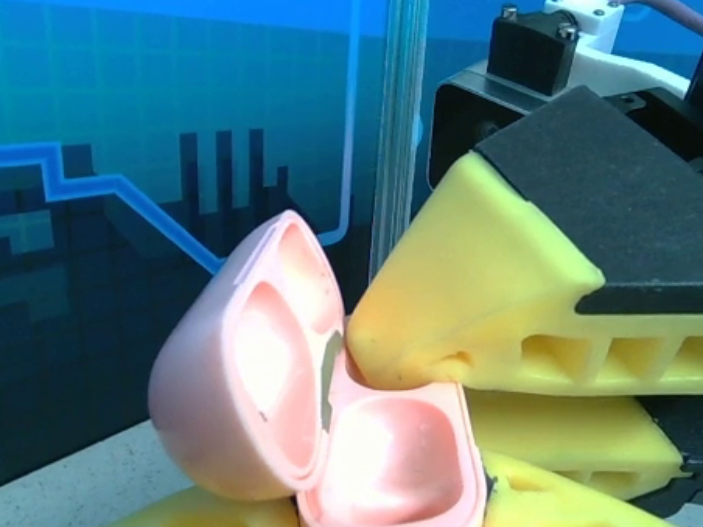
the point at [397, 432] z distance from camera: 8 cm.
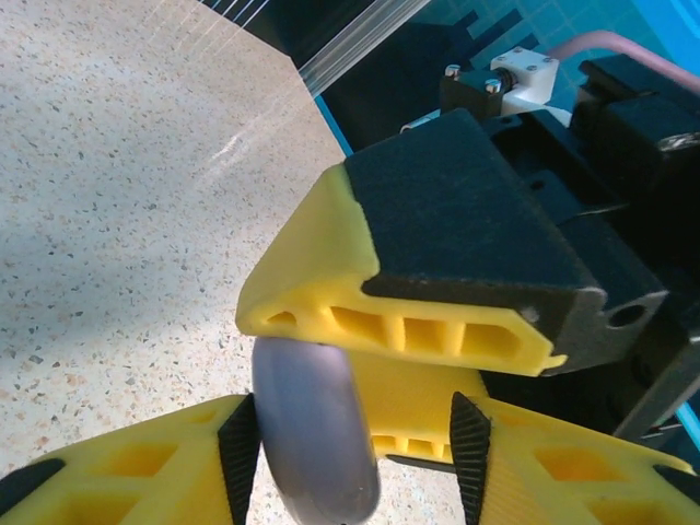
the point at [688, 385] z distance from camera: 8 cm.
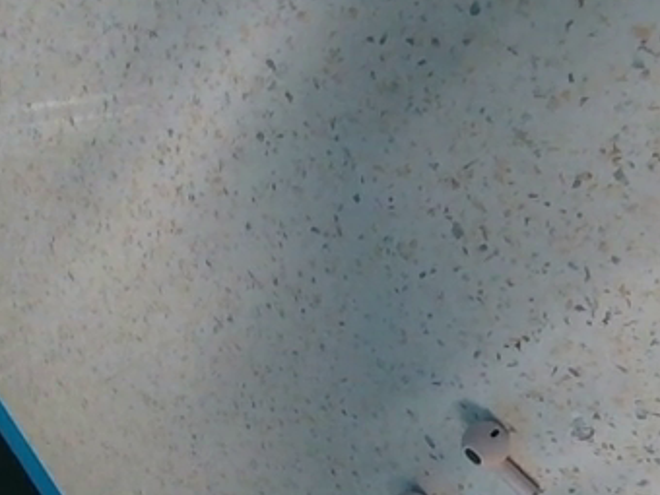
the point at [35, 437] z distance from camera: 56 cm.
